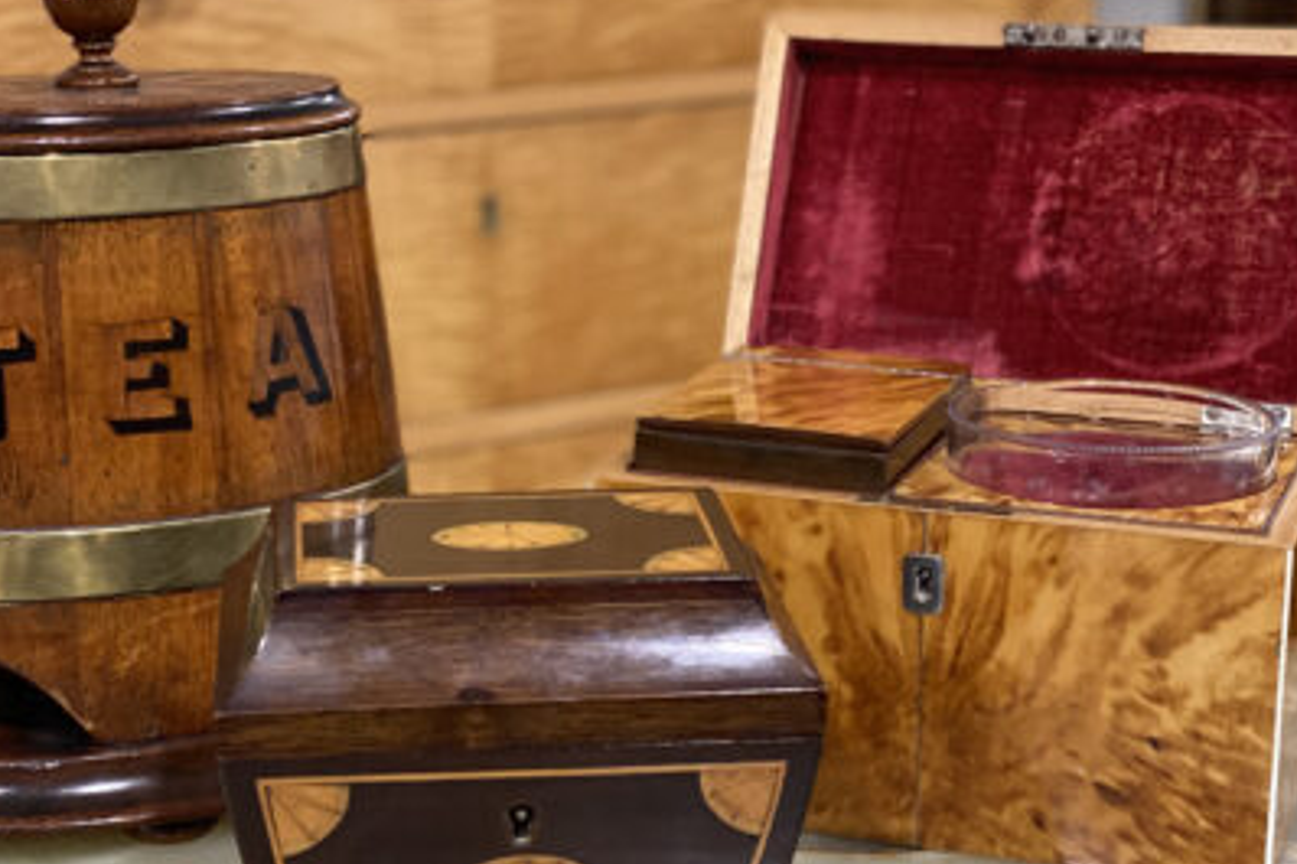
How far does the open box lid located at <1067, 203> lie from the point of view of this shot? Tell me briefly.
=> Its depth is about 1205 mm.
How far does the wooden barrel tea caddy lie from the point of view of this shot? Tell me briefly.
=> Its depth is about 1062 mm.
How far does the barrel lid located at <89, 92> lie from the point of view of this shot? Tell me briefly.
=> Its depth is about 1089 mm.
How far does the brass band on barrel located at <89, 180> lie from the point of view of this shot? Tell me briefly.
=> Its depth is about 1048 mm.
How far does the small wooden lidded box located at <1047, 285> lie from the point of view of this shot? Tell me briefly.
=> Its depth is about 1207 mm.
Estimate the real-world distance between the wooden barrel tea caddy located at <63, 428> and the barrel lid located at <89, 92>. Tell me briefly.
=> Roughly 107 mm in a straight line.
